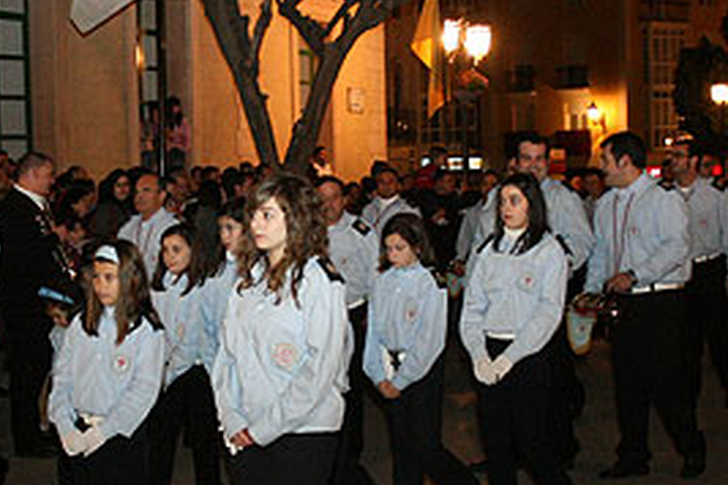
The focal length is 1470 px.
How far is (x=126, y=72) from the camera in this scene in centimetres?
2141

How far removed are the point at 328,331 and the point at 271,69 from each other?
19.9 m

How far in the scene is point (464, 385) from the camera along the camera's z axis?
44.4 feet

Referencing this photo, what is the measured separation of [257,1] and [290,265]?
1929cm

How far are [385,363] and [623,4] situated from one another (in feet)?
171

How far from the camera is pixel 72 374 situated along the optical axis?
20.9 feet

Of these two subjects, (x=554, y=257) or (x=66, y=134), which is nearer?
(x=554, y=257)

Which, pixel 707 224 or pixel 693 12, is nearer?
pixel 707 224

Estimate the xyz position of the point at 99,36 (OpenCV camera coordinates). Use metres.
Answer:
(-3.78, -2.94, 20.87)

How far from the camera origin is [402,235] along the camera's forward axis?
24.3ft

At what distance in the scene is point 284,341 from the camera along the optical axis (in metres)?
5.49

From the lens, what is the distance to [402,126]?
184ft

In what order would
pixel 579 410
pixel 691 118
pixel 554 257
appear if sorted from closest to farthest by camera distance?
pixel 554 257
pixel 579 410
pixel 691 118

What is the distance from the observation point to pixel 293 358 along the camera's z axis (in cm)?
548

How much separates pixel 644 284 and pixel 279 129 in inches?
640

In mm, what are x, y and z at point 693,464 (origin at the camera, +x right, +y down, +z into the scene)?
(2021, 1365, 9144)

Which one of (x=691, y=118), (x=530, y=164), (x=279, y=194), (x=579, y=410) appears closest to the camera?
(x=279, y=194)

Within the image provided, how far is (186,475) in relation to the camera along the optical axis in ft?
31.9

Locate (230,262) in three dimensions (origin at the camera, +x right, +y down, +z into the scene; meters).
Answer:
(-0.70, 0.11, 7.67)

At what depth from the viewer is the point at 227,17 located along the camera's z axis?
19.8 metres

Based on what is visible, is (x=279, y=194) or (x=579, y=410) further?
(x=579, y=410)

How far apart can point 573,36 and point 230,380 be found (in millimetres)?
55542

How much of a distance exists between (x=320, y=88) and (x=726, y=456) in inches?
460
